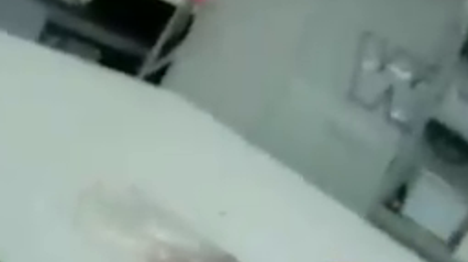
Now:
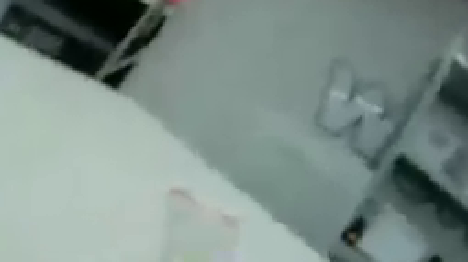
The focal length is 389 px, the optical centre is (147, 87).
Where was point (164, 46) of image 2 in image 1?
[196, 43]
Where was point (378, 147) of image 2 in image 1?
[412, 112]
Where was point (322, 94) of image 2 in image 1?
[354, 67]
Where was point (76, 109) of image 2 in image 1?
[122, 100]
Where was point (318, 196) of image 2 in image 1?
[359, 168]
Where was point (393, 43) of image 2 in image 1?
[414, 10]
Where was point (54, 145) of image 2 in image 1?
[109, 125]
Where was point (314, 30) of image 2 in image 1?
[337, 8]
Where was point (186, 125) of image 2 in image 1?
[226, 115]
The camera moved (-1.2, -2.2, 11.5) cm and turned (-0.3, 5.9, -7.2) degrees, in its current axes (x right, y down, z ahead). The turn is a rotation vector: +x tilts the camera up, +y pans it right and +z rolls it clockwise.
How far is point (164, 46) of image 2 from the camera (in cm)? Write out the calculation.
In image 1: (196, 43)
Lens distortion: small
Without the rotation = (196, 43) rotated by (0.3, -5.9, 7.2) degrees = (161, 45)
Parallax in x = 161 - 164 = -3 px, too small to triangulate
Estimated depth ≈ 289.8 cm
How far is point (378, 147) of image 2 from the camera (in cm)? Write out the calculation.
In image 1: (412, 112)
Lens distortion: too large to triangulate
Estimated depth ≈ 209.8 cm
